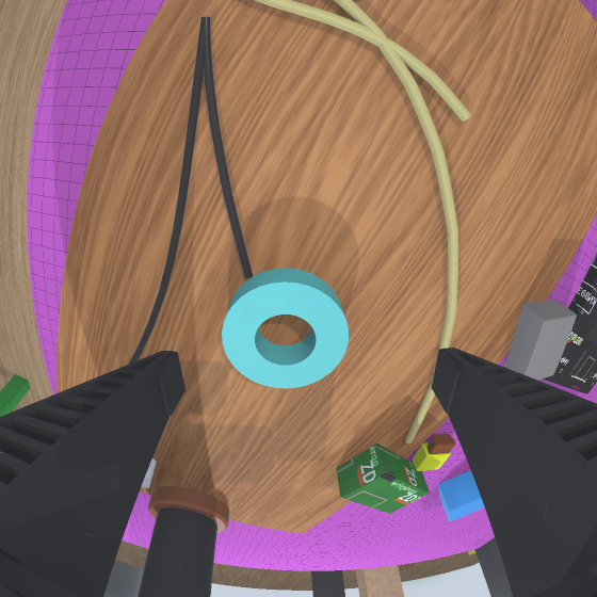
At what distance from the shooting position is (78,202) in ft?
0.455

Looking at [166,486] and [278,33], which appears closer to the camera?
[278,33]

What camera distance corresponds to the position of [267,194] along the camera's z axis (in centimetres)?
14.6

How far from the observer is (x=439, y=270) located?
0.547 ft

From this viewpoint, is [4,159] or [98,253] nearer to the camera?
[98,253]

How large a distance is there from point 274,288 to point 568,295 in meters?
0.229

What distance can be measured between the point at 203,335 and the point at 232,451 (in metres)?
0.115

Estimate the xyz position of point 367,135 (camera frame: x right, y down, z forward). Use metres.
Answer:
(0.033, -0.079, 0.134)

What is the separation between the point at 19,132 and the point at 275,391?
3.917 feet

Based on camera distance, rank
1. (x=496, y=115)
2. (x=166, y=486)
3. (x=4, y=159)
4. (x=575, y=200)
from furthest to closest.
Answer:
(x=4, y=159) → (x=166, y=486) → (x=575, y=200) → (x=496, y=115)

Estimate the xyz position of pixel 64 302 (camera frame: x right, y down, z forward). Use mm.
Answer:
(-155, 2, 165)

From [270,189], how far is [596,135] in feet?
0.767

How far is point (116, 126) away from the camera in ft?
0.405

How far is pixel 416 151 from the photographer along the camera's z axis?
0.451 feet

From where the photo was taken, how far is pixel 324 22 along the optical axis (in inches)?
4.14

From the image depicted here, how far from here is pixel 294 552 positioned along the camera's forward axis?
360mm

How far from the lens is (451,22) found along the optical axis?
104 millimetres

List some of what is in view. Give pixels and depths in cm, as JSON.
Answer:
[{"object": "box", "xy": [381, 480], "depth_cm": 20.8}, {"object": "plug", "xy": [434, 452], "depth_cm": 22.5}, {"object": "block", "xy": [539, 338], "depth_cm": 16.3}]
